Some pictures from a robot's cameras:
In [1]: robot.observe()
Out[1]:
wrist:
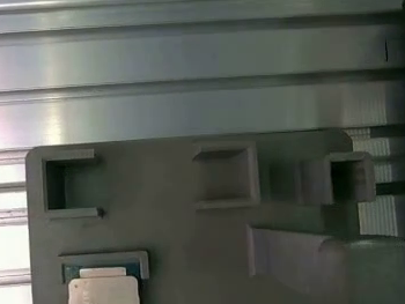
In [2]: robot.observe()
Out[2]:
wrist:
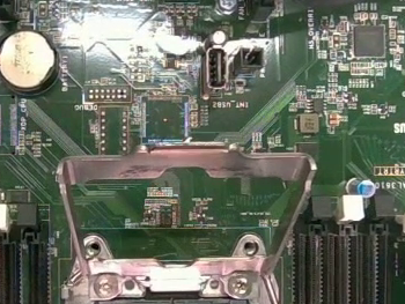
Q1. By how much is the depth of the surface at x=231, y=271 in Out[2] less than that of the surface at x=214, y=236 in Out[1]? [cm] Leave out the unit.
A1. 13.7

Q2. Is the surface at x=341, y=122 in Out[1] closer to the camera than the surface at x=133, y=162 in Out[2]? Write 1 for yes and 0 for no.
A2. 0

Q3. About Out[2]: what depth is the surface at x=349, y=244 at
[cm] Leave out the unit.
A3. 16.7

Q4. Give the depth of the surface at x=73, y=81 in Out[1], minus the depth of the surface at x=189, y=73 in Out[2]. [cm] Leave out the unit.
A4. 13.3

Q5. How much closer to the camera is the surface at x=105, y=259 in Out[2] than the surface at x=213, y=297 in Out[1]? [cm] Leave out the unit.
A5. 13.8

